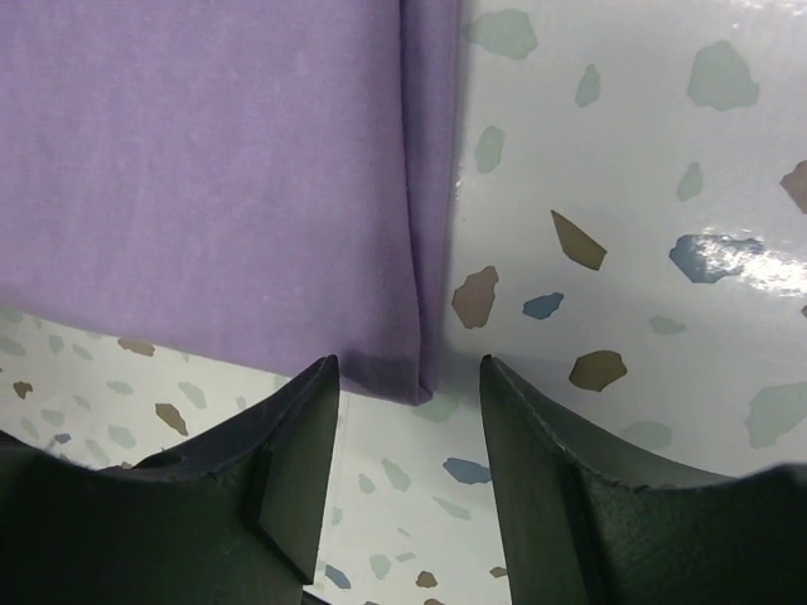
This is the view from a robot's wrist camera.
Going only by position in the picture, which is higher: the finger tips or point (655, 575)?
the finger tips
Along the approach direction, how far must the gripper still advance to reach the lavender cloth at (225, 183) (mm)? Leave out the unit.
43
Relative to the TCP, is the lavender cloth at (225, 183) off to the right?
no
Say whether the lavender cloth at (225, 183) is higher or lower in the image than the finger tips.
higher
